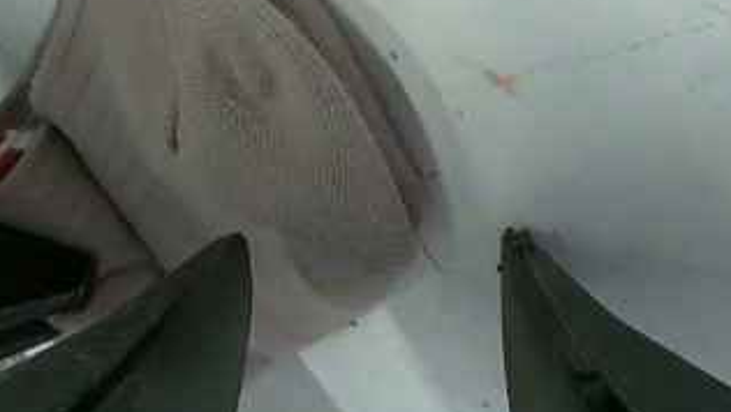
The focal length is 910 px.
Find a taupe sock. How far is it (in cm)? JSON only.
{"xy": [197, 79], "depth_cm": 15.5}
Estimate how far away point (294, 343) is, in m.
0.188
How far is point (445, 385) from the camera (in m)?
0.183
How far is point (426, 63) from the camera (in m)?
0.138
